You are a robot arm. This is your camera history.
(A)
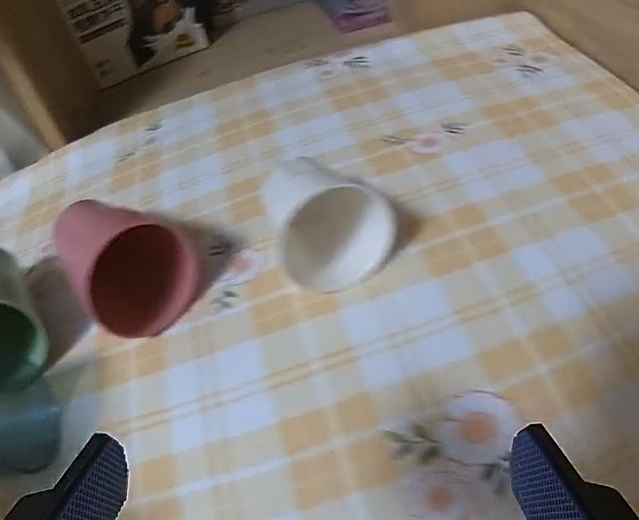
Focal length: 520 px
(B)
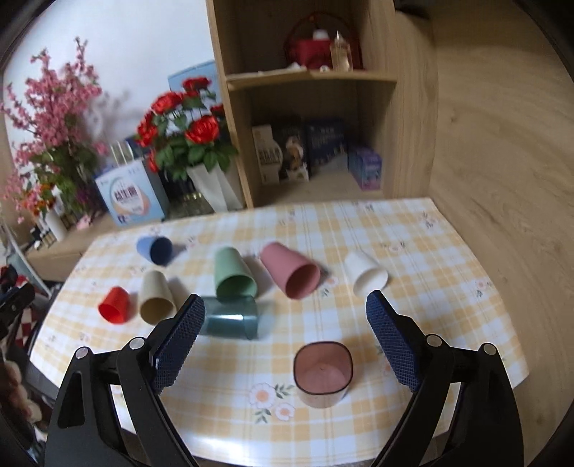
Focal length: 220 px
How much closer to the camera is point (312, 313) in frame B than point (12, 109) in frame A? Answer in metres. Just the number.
0.16
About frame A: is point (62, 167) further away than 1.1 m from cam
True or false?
false
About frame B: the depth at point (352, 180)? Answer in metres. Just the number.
0.75
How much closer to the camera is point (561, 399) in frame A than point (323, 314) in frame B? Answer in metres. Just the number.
0.12
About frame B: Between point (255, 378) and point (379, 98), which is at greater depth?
point (379, 98)
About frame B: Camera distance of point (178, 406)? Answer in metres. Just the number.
0.23
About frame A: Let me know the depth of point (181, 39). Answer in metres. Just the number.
0.67
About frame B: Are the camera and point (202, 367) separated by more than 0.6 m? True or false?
false
